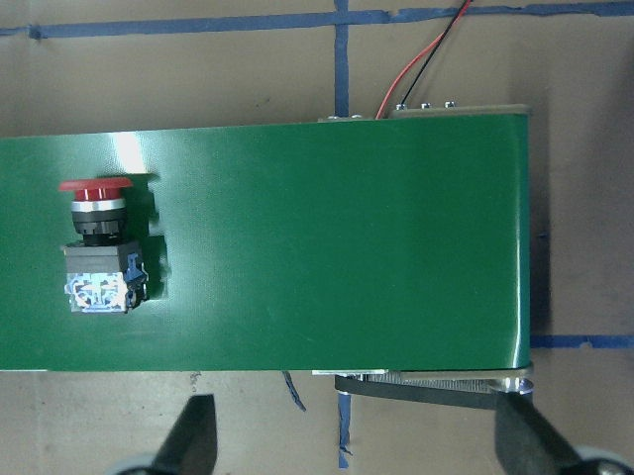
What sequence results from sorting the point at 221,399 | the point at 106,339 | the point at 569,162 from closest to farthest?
the point at 106,339 < the point at 569,162 < the point at 221,399

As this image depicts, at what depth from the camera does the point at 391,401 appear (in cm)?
35.6

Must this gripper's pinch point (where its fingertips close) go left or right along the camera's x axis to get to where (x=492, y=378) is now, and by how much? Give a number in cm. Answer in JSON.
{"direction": "right", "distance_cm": 9.2}

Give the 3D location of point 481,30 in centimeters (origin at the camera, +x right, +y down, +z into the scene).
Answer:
(11.7, -15.0, 33.1)

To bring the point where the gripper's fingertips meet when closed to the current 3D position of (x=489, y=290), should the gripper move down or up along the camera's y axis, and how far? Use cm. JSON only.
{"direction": "up", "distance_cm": 2.6}

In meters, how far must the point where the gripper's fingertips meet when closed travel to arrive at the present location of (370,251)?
0.129

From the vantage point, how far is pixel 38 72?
1.171ft

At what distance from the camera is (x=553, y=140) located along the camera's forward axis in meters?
0.333

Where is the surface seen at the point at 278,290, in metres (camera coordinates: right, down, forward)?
(-0.025, 0.033, 0.284)

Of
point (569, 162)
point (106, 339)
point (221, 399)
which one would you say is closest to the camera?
point (106, 339)

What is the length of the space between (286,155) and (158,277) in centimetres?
11.1

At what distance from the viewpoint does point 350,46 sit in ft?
1.111

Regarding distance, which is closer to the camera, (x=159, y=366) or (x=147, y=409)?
(x=159, y=366)

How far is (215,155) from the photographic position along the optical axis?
0.921ft

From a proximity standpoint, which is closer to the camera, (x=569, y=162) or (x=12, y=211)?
(x=12, y=211)

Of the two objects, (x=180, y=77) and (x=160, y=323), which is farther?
(x=180, y=77)

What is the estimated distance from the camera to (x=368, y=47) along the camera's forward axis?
13.30 inches

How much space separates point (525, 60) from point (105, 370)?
0.357m

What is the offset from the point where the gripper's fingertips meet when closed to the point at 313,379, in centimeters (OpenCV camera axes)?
(-1.6, 5.3, 19.9)

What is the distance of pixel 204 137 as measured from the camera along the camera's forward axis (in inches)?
11.01

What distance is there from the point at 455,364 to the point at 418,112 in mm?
152

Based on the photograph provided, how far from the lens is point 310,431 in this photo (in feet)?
1.188

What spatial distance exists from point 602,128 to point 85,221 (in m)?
0.354

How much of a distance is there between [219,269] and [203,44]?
0.584 ft

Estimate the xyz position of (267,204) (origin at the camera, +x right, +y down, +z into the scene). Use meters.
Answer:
(-0.031, -0.020, 0.281)

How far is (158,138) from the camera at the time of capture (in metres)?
0.282

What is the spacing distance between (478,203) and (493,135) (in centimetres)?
4.0
